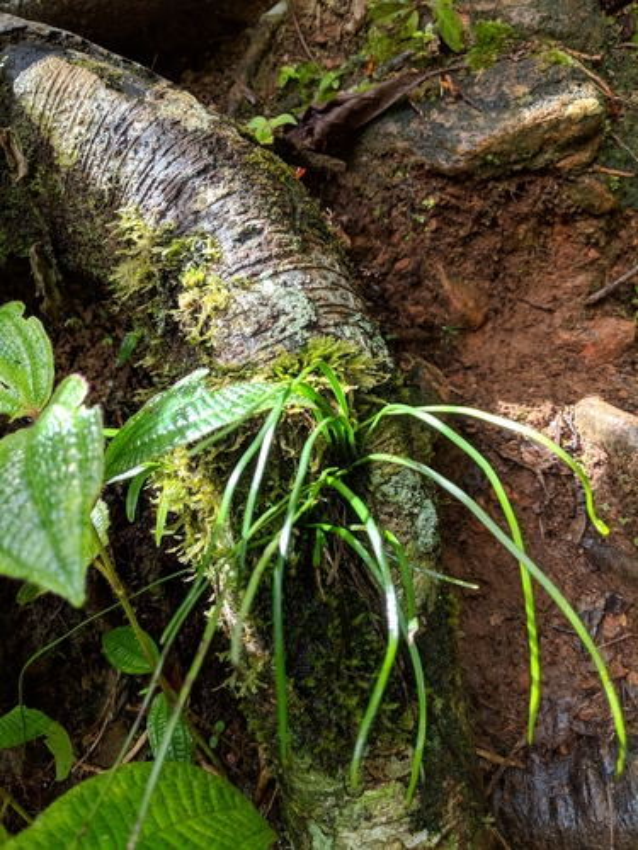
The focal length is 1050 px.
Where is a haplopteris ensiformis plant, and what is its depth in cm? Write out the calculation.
Pixel: (359, 539)
Endpoints: (130, 509), (574, 611)
Size in pixels = √((574 − 130)² + (611 − 509)²) = 456 px
Physical size ≈ 22.0 cm
Depth = focal length × physical size ÷ size in pixels = 1050 × 22.0 ÷ 456 = 50.7 cm
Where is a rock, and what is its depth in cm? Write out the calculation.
Pixel: (499, 121)
Endpoints: (363, 141), (606, 107)
Size in pixels = √((606 − 363)² + (141 − 107)²) = 245 px
Physical size ≈ 16.5 cm
Depth = focal length × physical size ÷ size in pixels = 1050 × 16.5 ÷ 245 = 70.7 cm
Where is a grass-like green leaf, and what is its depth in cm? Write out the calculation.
Pixel: (514, 538)
Endpoints: (426, 408), (531, 742)
Size in pixels = √((531 − 426)² + (742 − 408)²) = 350 px
Physical size ≈ 15.4 cm
Depth = focal length × physical size ÷ size in pixels = 1050 × 15.4 ÷ 350 = 46.2 cm
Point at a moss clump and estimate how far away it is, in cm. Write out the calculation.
Pixel: (169, 276)
Endpoints: (118, 220), (213, 334)
Size in pixels = √((213 − 118)² + (334 − 220)²) = 148 px
Physical size ≈ 8.6 cm
Depth = focal length × physical size ÷ size in pixels = 1050 × 8.6 ÷ 148 = 61.0 cm
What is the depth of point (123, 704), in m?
0.649
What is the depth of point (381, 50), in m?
0.748
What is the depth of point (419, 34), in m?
0.731
